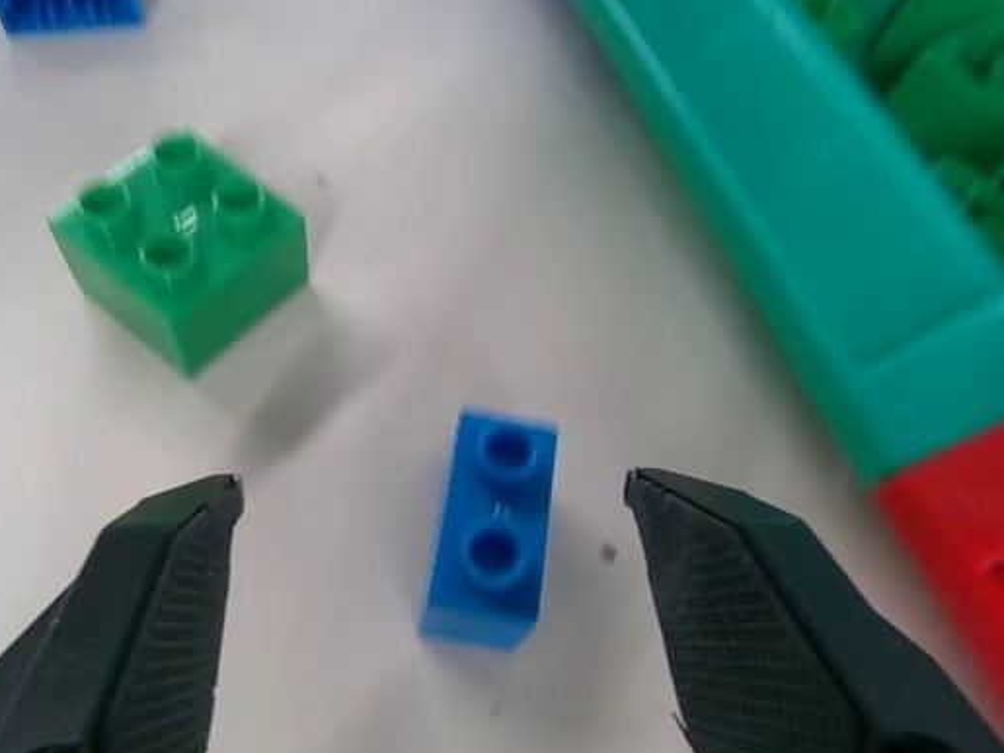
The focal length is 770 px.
[INFO] the blue brick @ <482, 595> long side: 1.4 inches
[INFO] the blue brick @ <482, 595> - width: 0.6 inches
[INFO] estimated depth of the blue brick @ <482, 595>: 4.3 inches
[INFO] the green block @ <174, 240> width across: 1.4 inches
[INFO] lens-to-green block @ <174, 240> distance: 5.2 inches
